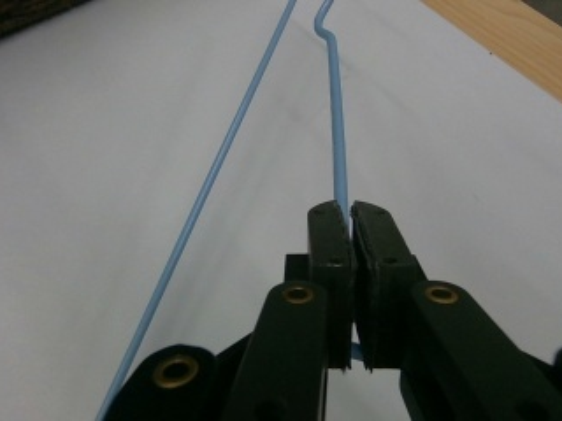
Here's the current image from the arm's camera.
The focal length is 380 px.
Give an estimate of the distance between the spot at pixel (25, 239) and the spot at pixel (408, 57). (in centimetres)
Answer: 25.2 cm
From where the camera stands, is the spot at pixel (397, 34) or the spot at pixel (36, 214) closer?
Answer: The spot at pixel (36, 214)
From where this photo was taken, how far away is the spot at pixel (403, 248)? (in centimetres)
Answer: 8.1 cm
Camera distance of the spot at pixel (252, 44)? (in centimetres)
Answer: 26.1 cm
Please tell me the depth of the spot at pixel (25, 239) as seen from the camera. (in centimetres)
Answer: 20.7 cm
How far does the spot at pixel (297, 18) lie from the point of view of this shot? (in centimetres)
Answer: 27.1 cm
